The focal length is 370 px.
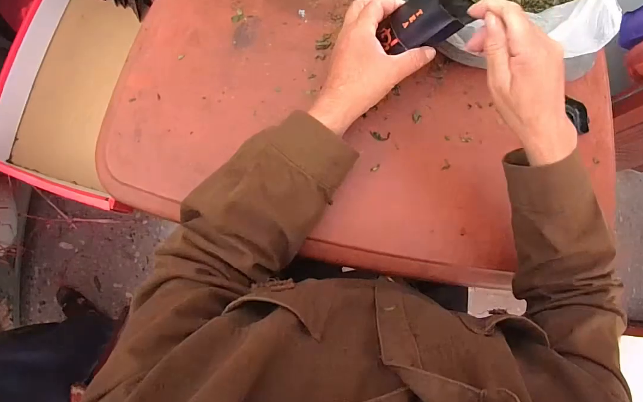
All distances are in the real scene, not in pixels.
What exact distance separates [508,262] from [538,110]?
0.797 ft

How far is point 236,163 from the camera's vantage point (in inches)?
13.50

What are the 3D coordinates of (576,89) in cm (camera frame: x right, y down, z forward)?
(41.4, -17.0, 47.4)

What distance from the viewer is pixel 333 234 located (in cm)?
42.2

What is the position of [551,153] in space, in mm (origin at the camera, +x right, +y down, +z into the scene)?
(198, -36, 273)

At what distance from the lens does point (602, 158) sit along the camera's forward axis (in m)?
0.462

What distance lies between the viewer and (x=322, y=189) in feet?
1.176

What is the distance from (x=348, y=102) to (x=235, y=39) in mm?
193

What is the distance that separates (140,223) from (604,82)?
49.41 inches

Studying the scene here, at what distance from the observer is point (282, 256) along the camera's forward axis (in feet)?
1.211

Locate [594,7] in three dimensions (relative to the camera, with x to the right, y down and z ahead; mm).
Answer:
(338, -232, 318)

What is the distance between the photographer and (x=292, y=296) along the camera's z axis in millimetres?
295

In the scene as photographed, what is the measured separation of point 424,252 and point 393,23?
0.264 m

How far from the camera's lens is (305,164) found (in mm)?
345

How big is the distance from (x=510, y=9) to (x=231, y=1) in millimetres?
351

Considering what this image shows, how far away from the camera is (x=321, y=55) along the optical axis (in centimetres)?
42.5

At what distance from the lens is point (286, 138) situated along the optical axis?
0.349 meters

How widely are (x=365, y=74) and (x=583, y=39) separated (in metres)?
0.289
